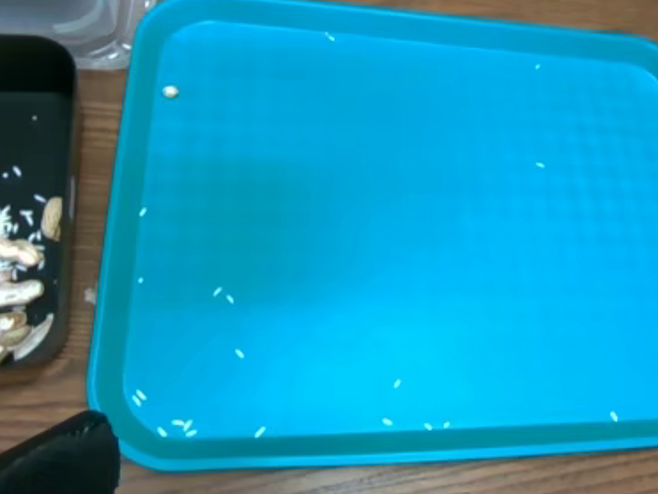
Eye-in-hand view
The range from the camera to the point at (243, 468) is 0.29 metres.
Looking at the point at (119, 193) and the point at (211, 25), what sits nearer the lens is the point at (119, 193).
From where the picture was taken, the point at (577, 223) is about 0.38 metres away.
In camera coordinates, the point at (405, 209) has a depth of 0.37 metres.
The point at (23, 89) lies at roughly 0.36 metres from the camera.
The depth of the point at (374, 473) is 0.31 metres.
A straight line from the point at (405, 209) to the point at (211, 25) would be 0.19 metres long.
